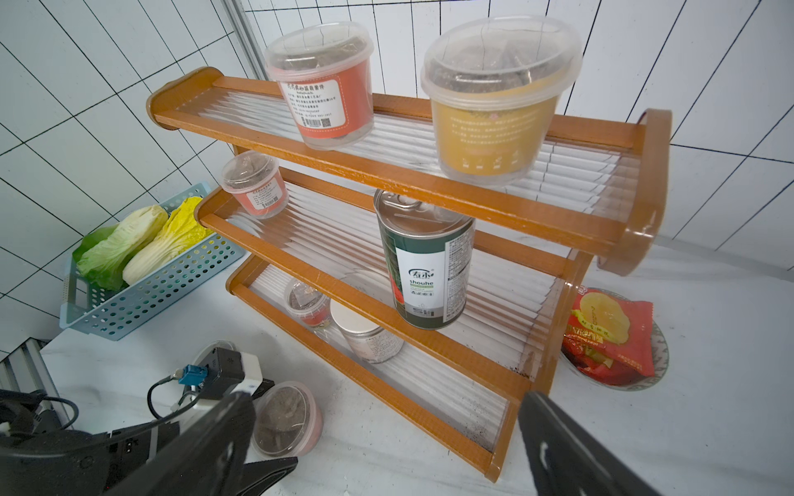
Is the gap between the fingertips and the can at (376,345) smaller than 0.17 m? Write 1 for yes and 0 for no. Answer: 0
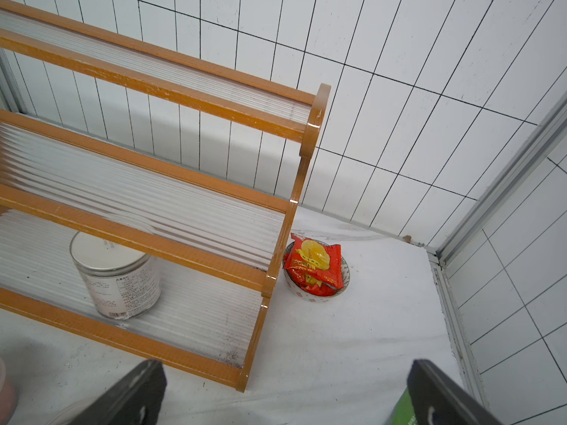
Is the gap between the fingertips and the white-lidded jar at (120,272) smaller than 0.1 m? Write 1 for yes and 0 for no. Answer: 0
